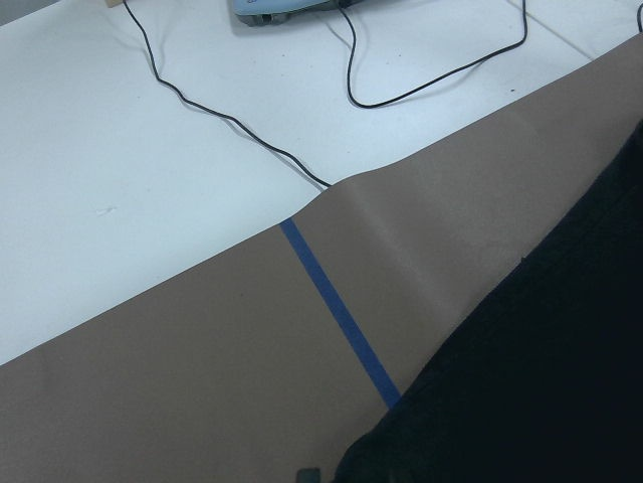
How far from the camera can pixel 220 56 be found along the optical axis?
2.041 feet

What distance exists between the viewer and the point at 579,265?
30.9cm

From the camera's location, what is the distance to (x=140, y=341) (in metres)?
0.316

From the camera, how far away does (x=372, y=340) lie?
30.0 centimetres

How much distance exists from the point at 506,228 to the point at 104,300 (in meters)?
0.367

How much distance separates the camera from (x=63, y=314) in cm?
44.8

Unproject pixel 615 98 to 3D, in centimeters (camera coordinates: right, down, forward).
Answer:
(24.1, -12.0, 38.2)

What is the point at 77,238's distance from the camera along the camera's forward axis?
0.493m

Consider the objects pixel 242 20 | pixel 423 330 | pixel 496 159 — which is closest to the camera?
pixel 423 330

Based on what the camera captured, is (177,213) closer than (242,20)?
Yes

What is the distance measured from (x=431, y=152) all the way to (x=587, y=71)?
0.161 metres

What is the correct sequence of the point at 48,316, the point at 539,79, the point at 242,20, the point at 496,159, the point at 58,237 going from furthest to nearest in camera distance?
the point at 242,20 > the point at 539,79 > the point at 58,237 > the point at 48,316 > the point at 496,159

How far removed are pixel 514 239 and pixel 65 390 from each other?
12.54 inches

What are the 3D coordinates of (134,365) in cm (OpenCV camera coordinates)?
(-12.4, 8.0, 30.8)

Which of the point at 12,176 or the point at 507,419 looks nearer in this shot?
the point at 507,419

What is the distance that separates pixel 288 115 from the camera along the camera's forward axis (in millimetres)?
556

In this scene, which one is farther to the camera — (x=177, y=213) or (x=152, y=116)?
(x=152, y=116)

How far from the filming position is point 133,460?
27.9 centimetres

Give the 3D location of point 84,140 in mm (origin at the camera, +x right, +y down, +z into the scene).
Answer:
(-288, -126, 568)

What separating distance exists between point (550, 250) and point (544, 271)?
0.68 inches

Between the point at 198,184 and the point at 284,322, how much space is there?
0.259 metres

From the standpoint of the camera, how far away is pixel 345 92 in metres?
0.566

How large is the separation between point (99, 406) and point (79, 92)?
473 millimetres
